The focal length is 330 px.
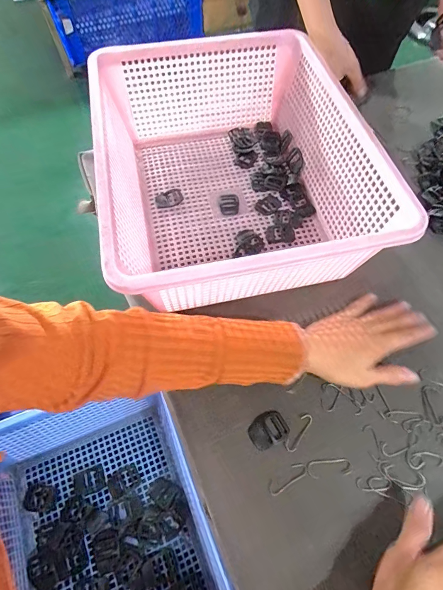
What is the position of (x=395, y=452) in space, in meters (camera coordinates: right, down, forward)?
(0.176, 0.160, 0.332)

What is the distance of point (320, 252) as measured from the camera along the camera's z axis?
11.54 inches

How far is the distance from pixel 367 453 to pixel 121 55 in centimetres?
59.7

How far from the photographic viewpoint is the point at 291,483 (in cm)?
31.8

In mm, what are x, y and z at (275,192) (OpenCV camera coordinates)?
(82, -156, 497)

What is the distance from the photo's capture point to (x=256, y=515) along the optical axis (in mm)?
309

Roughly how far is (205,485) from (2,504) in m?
0.247

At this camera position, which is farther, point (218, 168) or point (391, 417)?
point (218, 168)

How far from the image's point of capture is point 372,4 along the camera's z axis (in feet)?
1.877

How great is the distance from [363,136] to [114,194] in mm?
293

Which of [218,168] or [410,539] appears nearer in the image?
[410,539]

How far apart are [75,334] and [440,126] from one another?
0.692m

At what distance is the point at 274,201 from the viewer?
1.607 ft

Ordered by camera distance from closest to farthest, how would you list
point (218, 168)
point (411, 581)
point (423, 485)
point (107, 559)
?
1. point (411, 581)
2. point (423, 485)
3. point (107, 559)
4. point (218, 168)

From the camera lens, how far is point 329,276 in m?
0.416

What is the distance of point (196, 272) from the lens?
0.917 ft

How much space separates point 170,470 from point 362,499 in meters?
0.236

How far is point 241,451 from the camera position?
0.334m

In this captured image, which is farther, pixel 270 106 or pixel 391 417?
pixel 270 106

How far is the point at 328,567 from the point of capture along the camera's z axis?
28.9 cm

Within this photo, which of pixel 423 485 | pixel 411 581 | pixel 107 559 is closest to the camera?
pixel 411 581

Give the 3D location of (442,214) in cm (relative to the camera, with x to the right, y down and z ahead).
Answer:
(32.2, -11.7, 47.6)

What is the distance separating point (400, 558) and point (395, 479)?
69 mm
